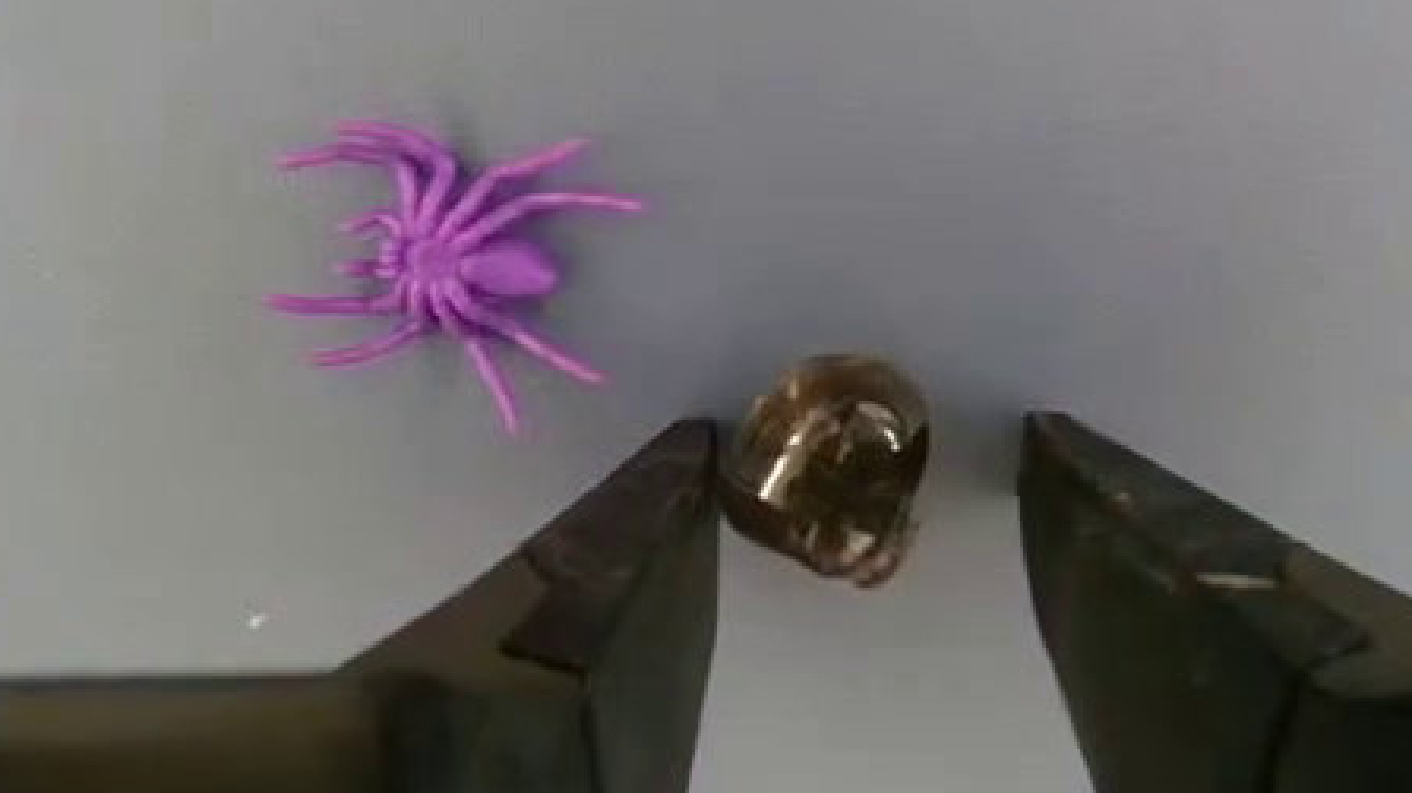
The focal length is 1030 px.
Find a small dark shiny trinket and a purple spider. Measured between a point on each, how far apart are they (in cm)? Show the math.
Small dark shiny trinket: at (826, 453), depth ≈ 9.9 cm
Purple spider: at (446, 270), depth ≈ 9.7 cm
Difference across the image ≈ 4.0 cm
Depth difference = 9.9 - 9.7 = 0.2 cm
Distance = √(difference across the image² + depth difference²) = √(4.0² + 0.2²) = 4.0 cm
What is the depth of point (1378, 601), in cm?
6.5
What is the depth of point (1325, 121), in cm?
9.5
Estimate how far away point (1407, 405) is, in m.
0.105
